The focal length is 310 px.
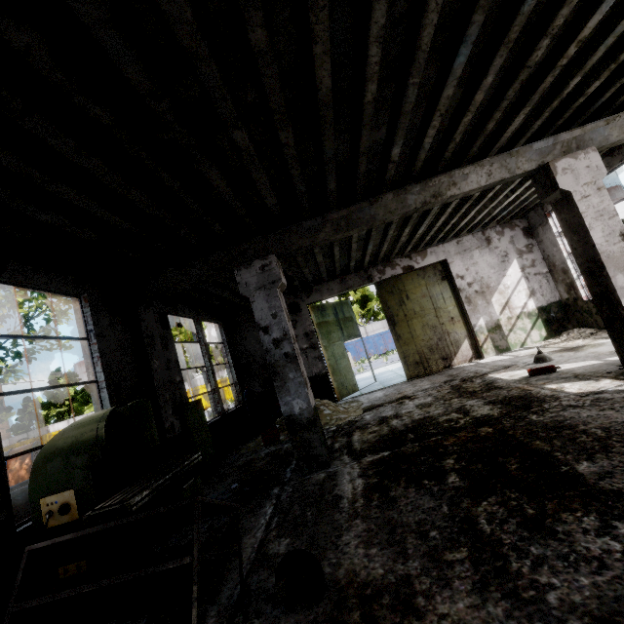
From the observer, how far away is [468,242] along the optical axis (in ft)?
38.3

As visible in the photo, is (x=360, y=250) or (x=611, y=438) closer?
(x=611, y=438)

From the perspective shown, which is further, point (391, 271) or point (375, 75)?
point (391, 271)

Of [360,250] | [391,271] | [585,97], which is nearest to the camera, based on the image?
[585,97]

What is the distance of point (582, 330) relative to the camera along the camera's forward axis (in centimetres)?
970

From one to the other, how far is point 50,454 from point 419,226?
917 centimetres

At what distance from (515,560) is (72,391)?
55.7 m

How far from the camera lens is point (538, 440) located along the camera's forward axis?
4047mm

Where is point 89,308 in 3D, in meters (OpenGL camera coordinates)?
(-4.00, 0.06, -5.61)

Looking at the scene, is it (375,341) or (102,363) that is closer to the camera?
(102,363)

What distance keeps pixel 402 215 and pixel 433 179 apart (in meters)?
0.80

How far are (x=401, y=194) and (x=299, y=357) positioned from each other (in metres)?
3.57

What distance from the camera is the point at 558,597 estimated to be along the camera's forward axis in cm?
196

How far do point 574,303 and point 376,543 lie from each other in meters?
11.5

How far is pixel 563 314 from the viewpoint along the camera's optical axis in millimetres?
11078

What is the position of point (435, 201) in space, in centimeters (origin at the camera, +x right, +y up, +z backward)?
(230, 206, -581)

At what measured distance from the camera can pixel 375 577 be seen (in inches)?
102

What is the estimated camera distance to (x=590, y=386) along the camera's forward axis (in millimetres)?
5348

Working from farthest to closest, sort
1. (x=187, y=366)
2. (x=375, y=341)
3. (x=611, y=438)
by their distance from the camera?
1. (x=187, y=366)
2. (x=375, y=341)
3. (x=611, y=438)

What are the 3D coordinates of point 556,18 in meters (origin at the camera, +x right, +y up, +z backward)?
(2.58, 3.10, -3.29)

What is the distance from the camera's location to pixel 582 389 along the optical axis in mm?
5324

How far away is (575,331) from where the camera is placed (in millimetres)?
9797

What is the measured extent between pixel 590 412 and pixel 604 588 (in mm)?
3212
